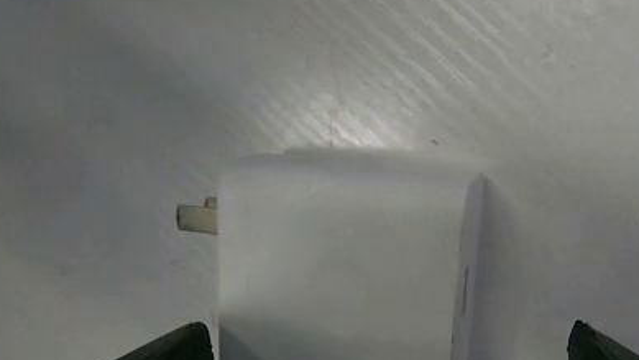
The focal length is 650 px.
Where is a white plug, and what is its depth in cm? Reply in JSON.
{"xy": [347, 283], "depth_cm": 14.5}
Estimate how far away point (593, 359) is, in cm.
12.7
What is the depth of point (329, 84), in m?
0.165
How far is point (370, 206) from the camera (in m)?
0.140
